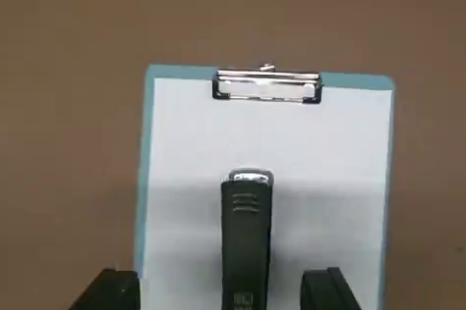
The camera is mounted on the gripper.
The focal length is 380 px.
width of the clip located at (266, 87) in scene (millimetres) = 30
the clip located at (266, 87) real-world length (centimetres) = 9.5
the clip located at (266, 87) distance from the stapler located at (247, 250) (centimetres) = 14.4
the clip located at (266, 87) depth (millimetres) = 335
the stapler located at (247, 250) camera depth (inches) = 10.7
